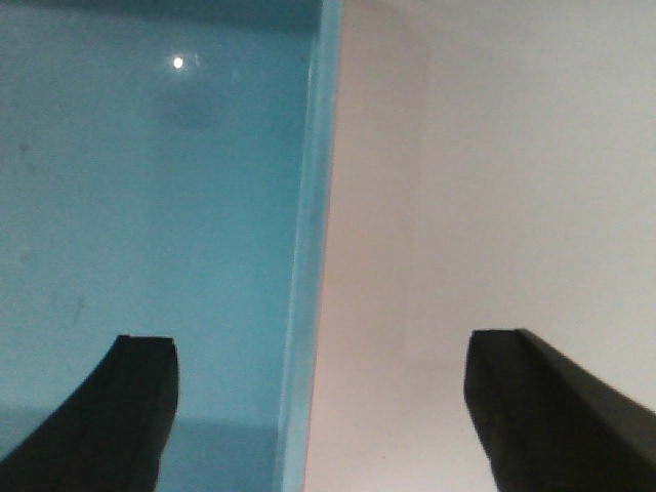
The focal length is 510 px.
Operator: Can you tell how far pixel (153, 144) is from the camera?
Robot: About 21 cm.
Operator: Depth of pixel (493, 148) from the viewer?
Robot: About 21 cm.
Operator: How far off is pixel (493, 148) from pixel (153, 144)?
Robot: About 14 cm.
